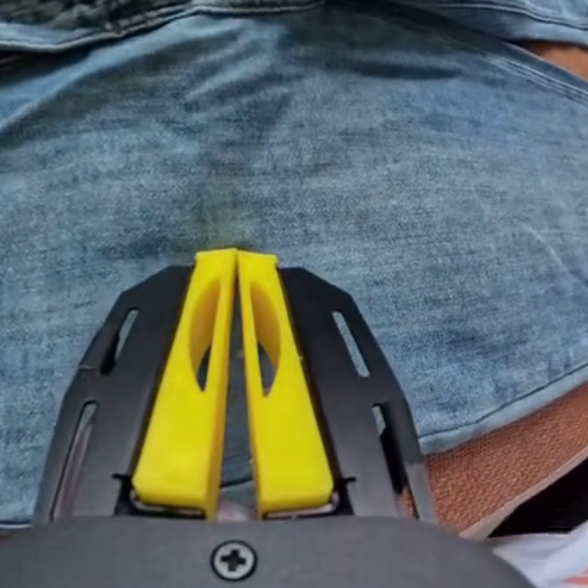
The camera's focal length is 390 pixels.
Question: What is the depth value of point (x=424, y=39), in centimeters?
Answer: Its depth is about 36.2 cm.

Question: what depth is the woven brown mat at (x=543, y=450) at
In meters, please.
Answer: The depth is 0.399 m.

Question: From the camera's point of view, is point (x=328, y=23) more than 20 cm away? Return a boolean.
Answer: true

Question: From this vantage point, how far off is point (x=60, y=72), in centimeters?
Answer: 22.8 cm from the camera.

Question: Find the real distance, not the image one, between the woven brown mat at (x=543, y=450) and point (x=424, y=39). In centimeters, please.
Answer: That's roughly 47.7 cm.

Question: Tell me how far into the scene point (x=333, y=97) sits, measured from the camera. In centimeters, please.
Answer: I'd say 31.7 cm.

